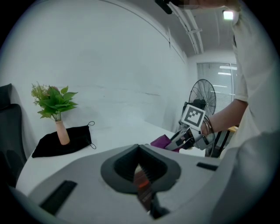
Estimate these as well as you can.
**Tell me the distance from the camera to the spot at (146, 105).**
28.6 inches

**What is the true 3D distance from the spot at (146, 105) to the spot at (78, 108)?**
24.2 inches

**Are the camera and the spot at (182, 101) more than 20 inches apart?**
yes

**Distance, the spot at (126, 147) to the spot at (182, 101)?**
73.2 inches

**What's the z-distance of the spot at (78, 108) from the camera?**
13.3 inches

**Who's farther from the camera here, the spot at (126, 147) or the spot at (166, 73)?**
the spot at (166, 73)

